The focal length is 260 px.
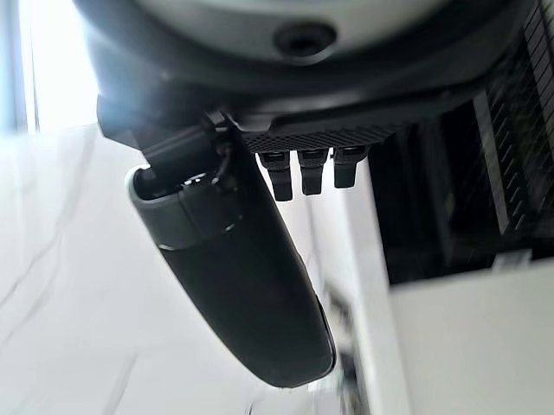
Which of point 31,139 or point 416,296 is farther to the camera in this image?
point 31,139

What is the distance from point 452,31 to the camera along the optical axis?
4.2 cm

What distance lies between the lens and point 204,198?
5.7cm

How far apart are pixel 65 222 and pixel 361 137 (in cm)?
107.2

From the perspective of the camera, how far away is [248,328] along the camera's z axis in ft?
0.25

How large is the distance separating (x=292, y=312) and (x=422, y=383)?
16.95 inches

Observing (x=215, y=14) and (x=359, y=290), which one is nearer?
(x=215, y=14)

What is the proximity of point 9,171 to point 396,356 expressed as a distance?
4.066 ft

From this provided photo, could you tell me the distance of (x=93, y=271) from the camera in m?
0.85

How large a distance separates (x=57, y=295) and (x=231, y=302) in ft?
3.49

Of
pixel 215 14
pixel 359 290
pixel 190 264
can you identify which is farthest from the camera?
pixel 359 290

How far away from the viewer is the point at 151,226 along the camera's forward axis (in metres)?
0.06

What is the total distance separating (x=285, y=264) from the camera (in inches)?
2.83

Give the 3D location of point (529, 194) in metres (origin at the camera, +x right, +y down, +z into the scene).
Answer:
(0.391, -0.038, 0.400)

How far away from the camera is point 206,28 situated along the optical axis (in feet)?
0.14

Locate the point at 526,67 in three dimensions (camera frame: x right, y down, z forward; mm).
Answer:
(398, -242, 405)

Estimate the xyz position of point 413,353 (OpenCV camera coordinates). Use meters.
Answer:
(0.203, 0.201, 0.387)

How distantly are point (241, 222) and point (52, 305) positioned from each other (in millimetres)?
1093

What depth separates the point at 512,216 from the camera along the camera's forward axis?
40.1cm

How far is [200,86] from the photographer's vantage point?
48 millimetres

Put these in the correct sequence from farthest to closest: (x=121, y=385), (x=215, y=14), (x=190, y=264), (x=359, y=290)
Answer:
(x=121, y=385) → (x=359, y=290) → (x=190, y=264) → (x=215, y=14)

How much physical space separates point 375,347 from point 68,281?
946mm

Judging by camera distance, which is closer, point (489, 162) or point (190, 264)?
point (190, 264)
